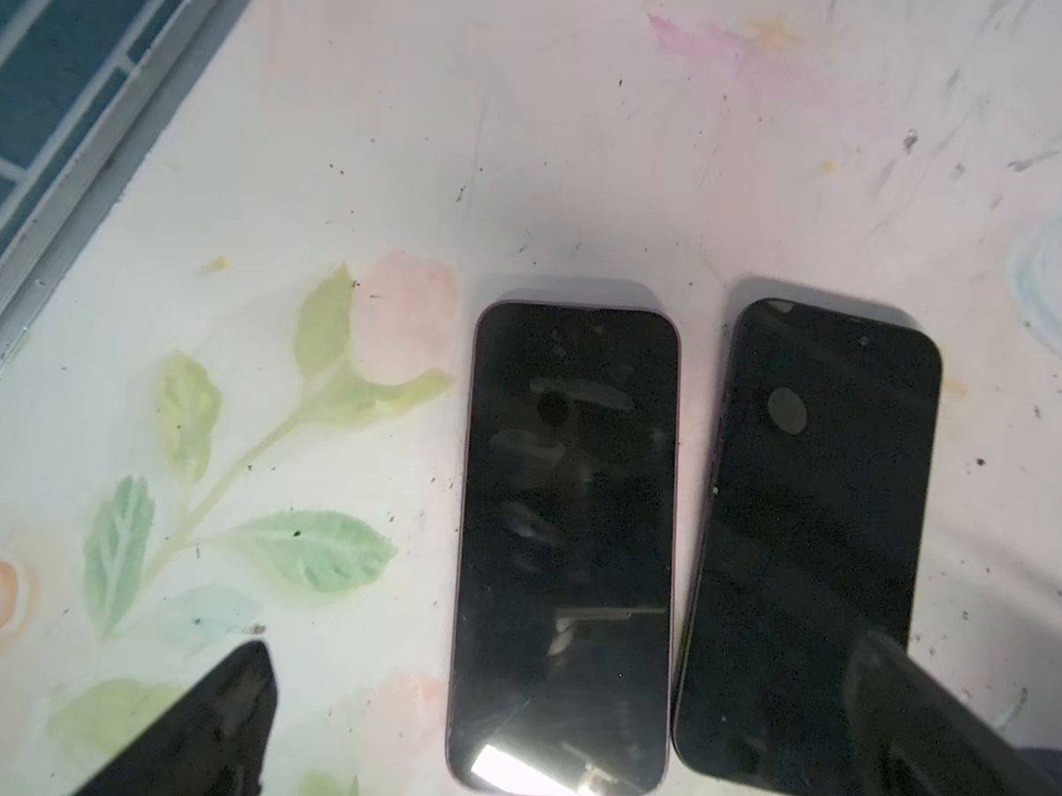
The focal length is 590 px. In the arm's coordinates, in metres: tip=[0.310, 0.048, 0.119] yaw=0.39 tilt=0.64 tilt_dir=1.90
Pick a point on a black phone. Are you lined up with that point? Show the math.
Black phone: pixel (564, 592)
Going straight down, the gripper lands at: (535, 542)
Gap right in the picture: about 0.010 m
Gap up in the picture: about -0.015 m
Picture right, in the arm's axes = (cos(yaw), sin(yaw)) = (cos(0.39), sin(0.39)) = (0.925, 0.380)
Picture up, in the arm's axes = (-sin(yaw), cos(yaw)) = (-0.380, 0.925)
Move = gap right * picture right + gap up * picture up = 0.010 * (0.925, 0.380) + (-0.015) * (-0.380, 0.925) = (0.015, -0.010) m
Goal = tip + move = (0.310, 0.048) + (0.015, -0.010) = (0.325, 0.038) m
Distance to move = sqrt(0.015^2 + (-0.010)^2) = 0.018 m
Lined up (within 0.02 m)? 0.018 < 0.02, so yes
